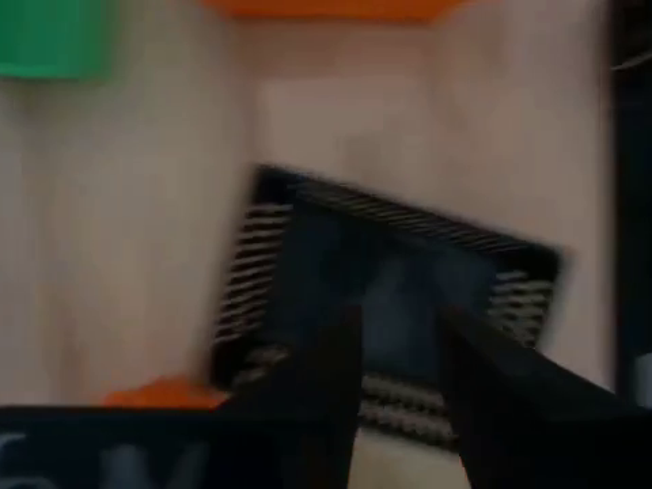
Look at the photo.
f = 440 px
end effector line-up move for the green basket at (10, 38) - 20cm left; 8cm up.
gripper advance to level with the green basket at (10, 38) - 17cm.
